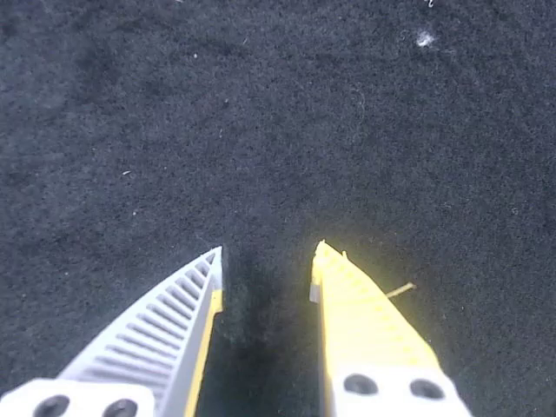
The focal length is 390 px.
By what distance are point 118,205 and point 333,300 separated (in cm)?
8.4

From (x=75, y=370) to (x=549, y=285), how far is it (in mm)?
200

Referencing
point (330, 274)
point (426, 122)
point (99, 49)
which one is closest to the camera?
point (330, 274)

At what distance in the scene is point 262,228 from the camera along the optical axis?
0.501ft

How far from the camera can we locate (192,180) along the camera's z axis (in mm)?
146

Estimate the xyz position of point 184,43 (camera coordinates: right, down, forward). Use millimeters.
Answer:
(-34, -61, 146)

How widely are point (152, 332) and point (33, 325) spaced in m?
0.068

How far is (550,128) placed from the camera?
18.8 cm

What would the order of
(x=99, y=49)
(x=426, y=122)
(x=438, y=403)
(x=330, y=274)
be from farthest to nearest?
(x=426, y=122) > (x=99, y=49) > (x=330, y=274) > (x=438, y=403)

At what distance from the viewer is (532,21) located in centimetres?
18.6

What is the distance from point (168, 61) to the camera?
0.475 feet

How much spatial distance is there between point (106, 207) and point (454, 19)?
0.166 metres

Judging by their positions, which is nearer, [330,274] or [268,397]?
[330,274]

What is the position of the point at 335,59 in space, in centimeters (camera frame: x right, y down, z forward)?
(2.4, -6.1, 16.1)

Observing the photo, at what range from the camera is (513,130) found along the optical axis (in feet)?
0.599

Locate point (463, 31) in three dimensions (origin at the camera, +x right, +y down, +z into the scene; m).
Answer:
(0.084, -0.079, 0.176)

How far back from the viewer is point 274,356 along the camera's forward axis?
0.503ft

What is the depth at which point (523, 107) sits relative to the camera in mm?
184

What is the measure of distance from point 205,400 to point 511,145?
0.564 ft

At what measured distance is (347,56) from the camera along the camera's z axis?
0.533 feet

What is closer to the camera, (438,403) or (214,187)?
(438,403)

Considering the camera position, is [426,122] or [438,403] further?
[426,122]

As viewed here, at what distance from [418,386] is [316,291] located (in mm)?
50
